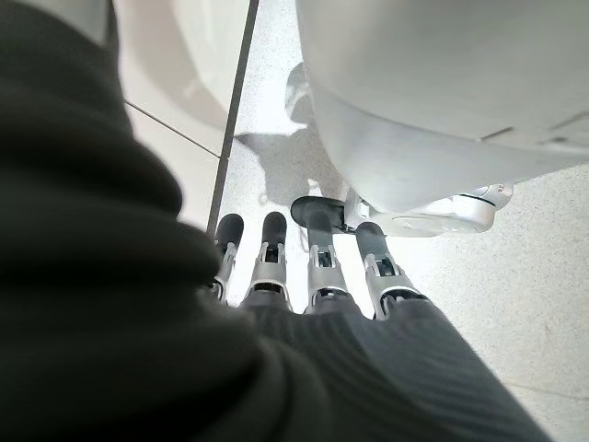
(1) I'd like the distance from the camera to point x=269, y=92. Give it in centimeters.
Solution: About 54.1 cm.
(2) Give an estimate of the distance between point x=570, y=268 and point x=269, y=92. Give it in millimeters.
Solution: approx 622 mm
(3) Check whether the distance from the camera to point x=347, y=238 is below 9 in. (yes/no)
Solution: No.
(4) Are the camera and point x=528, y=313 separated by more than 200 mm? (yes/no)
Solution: Yes.
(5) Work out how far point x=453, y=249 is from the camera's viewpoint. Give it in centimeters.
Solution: About 50.2 cm.
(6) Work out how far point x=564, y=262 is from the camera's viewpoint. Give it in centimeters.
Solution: Maybe 45.6 cm.
